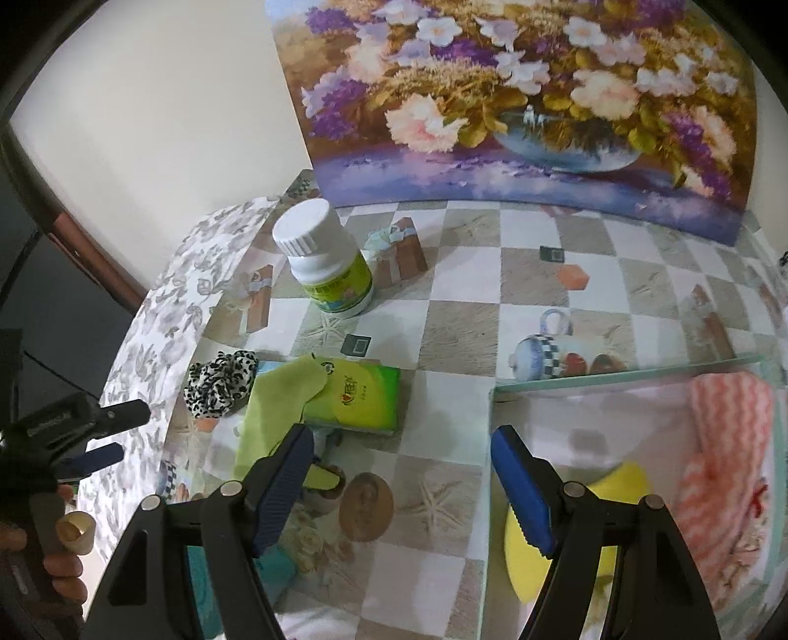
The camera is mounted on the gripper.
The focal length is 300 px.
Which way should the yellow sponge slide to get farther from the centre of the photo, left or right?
Right.
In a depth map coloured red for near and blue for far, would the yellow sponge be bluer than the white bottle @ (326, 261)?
No.
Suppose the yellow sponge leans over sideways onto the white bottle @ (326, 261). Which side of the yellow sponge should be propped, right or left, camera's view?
Left.
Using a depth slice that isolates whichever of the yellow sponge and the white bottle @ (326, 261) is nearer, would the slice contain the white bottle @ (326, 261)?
No.
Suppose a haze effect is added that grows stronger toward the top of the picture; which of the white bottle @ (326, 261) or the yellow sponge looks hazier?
The white bottle.
